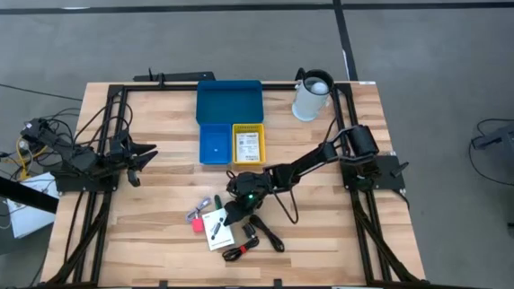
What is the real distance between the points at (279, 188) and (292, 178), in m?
0.053
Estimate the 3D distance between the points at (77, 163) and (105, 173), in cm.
10.1
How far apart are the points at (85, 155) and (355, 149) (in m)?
0.696
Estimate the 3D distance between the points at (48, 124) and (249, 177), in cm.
69.6
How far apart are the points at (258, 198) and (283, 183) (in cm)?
10.3
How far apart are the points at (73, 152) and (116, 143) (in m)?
0.113
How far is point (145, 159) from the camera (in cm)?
86.5
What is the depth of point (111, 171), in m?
0.849
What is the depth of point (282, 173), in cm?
82.7
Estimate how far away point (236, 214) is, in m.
0.827
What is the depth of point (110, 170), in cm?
84.3
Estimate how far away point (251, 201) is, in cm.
88.1
